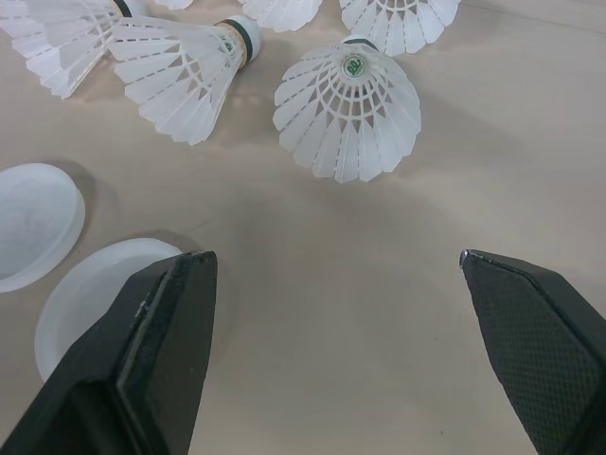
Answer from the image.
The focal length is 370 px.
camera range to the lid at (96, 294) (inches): 5.4
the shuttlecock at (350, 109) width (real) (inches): 2.4
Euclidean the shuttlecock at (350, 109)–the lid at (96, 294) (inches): 5.0
